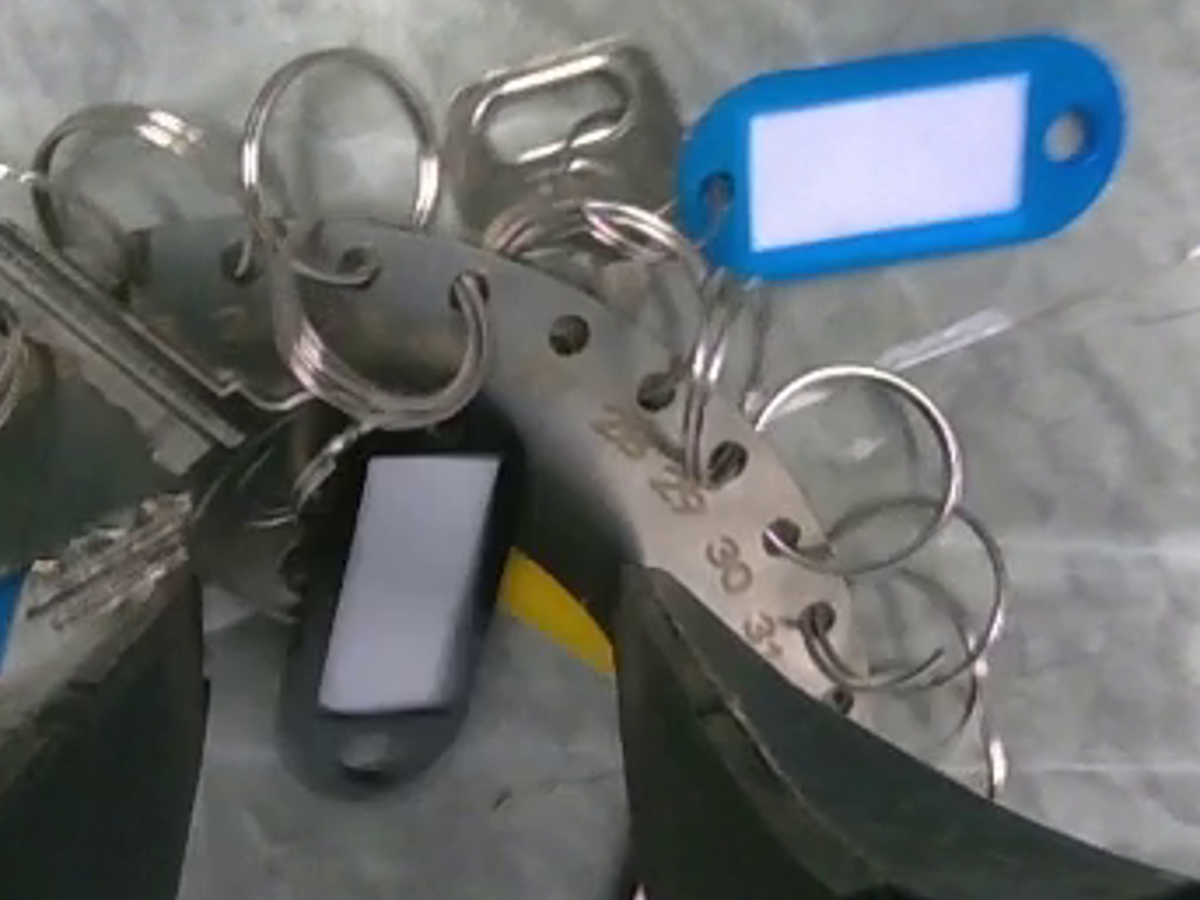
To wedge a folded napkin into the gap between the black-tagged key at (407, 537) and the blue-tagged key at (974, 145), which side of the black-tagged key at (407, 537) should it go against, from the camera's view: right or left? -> right
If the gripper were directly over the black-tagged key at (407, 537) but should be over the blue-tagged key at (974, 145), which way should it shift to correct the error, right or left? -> right
